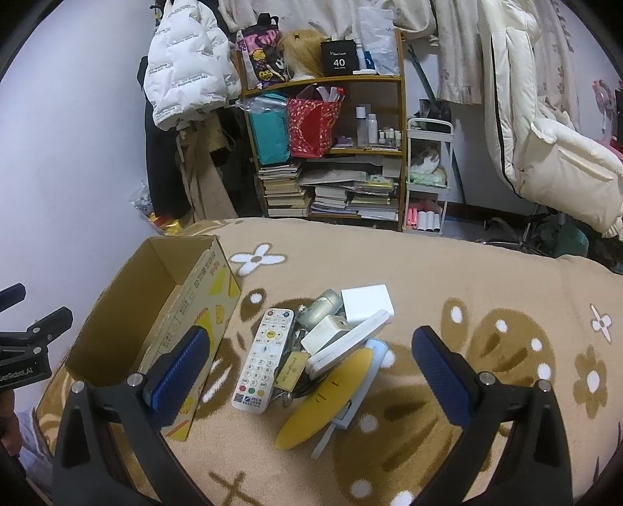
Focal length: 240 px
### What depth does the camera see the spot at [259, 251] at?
0.454 meters

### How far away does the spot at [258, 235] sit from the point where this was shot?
0.505 meters

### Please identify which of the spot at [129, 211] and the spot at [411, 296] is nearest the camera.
The spot at [411, 296]

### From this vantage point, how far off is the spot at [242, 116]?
1.052 meters

